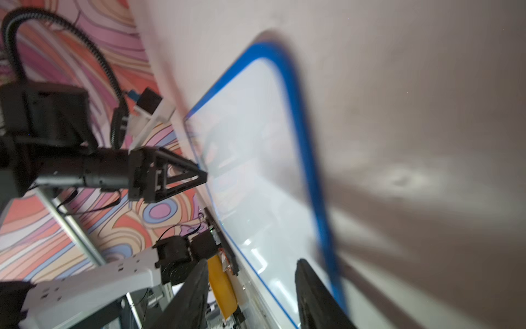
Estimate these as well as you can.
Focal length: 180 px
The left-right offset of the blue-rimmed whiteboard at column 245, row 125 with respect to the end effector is 0.7 cm to the left.
